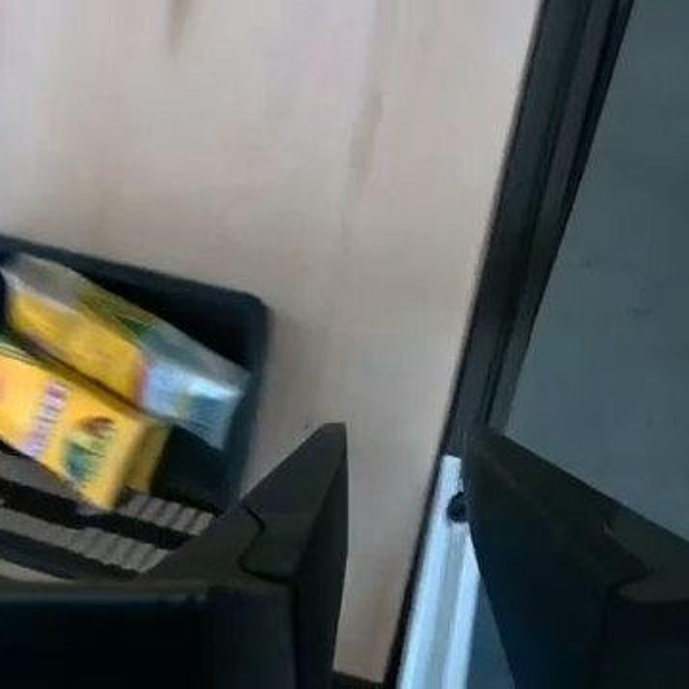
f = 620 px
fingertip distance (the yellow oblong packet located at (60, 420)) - 0.157 m
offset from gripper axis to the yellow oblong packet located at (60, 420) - left 0.111 m, then down 0.044 m
